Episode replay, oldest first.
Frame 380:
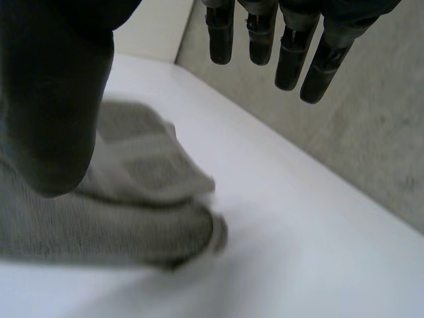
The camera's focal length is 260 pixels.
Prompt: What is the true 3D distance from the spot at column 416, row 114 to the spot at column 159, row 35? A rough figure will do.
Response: 72 cm.

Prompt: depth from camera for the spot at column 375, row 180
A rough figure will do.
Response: 56 cm.

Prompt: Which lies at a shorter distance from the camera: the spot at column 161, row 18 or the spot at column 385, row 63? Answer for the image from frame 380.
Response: The spot at column 385, row 63.

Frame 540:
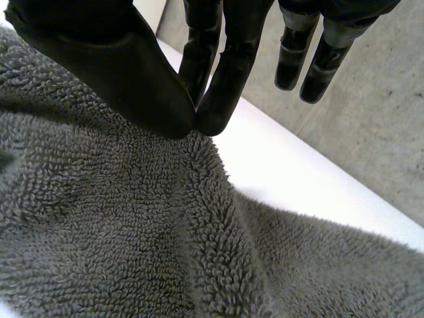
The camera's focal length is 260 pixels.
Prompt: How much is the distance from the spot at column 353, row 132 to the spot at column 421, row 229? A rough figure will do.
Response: 19 cm.

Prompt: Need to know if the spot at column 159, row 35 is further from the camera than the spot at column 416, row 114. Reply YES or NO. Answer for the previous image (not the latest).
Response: YES.

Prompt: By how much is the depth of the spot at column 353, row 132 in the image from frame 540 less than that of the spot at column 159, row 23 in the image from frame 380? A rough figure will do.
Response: 33 cm.

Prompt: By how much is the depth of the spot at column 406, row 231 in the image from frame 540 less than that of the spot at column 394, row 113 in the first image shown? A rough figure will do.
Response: 14 cm.

